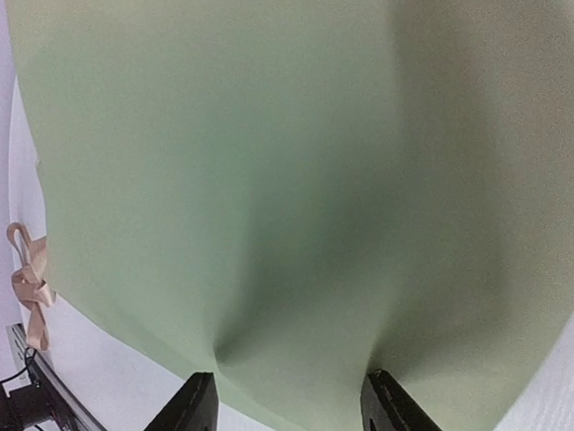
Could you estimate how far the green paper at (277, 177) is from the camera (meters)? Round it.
0.14 m

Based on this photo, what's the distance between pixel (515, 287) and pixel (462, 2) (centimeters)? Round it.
10 cm

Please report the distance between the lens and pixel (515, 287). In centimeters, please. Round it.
9 cm

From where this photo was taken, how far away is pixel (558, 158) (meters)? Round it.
0.08 m

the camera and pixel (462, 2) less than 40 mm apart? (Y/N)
N

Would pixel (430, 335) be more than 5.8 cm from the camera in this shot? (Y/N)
Y

